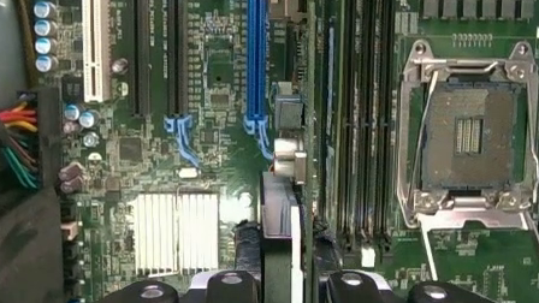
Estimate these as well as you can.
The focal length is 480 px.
Would the CPU socket go between two walls 50 millimeters apart?
A) No
B) Yes
-> A)
how far away is the CPU socket from the camera in this shot
A) 483 millimeters
B) 913 millimeters
C) 256 millimeters
D) 1725 millimeters
-> C)
Order the green motherboard and the gpu by distance to the camera: which is closest?
A) the green motherboard
B) the gpu
-> B)
